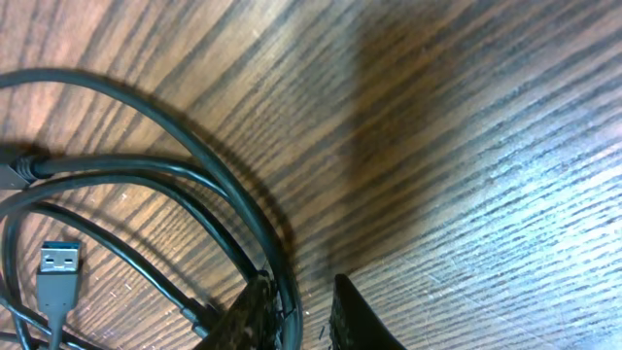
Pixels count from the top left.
the spot at [171, 116] range from camera (millimeters):
91
the spot at [162, 255] distance to camera (millimeters):
119
depth of the spot at [296, 110] (millimeters):
81
the spot at [443, 123] distance from viewpoint (millimeters):
73
camera range to the spot at [469, 143] (millimeters):
74
the spot at [99, 58] camera range (millimeters):
90
